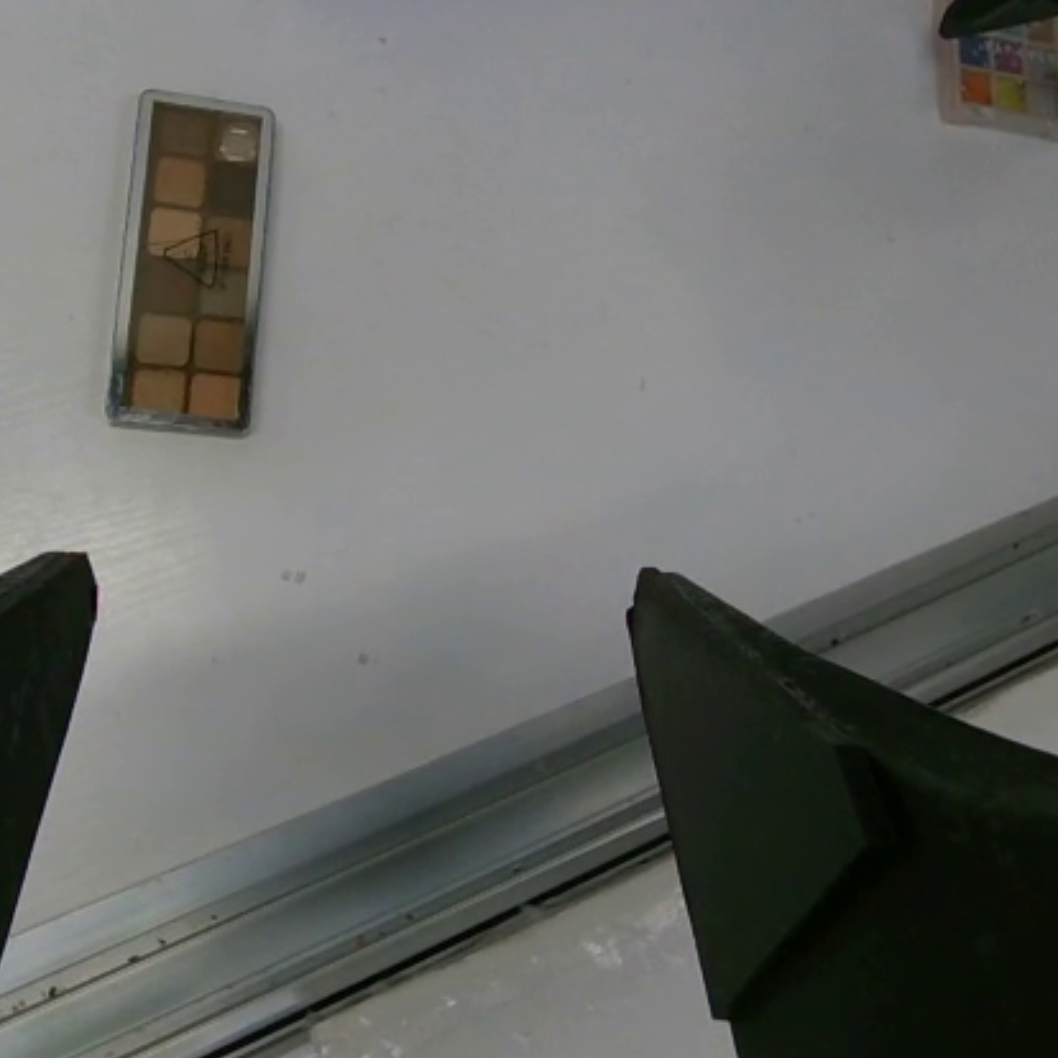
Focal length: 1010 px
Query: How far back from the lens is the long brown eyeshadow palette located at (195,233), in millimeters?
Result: 379 mm
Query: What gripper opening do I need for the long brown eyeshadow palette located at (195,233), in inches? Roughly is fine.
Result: 2 in
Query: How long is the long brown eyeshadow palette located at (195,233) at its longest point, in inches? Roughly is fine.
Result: 5 in
